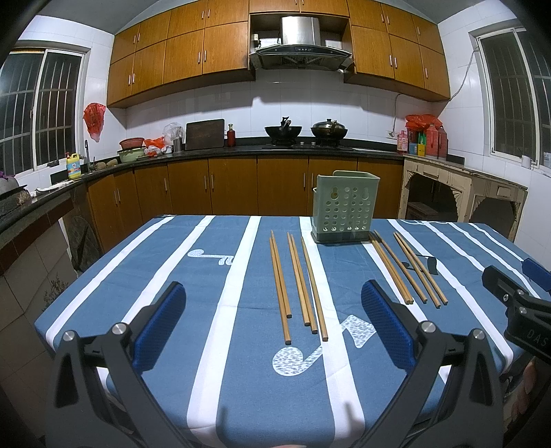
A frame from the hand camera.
Q: Now determine: the green holder at pixel <344, 206> or pixel <382, 303>, which is farther from the camera?
A: The green holder at pixel <344, 206>
Q: Depth estimate for pixel <239, 317>, please.
A: 25.3 cm
Q: depth from camera for pixel <250, 214>
A: 169.7 cm
Q: Range to pixel <370, 151>?
A: 157.6 cm
Q: Could you check if pixel <262, 221> is closer to the camera than 29 cm? Yes or no?
A: No
Q: Is pixel <303, 376> less than 8.1 cm out from the lens? Yes or no?
A: No
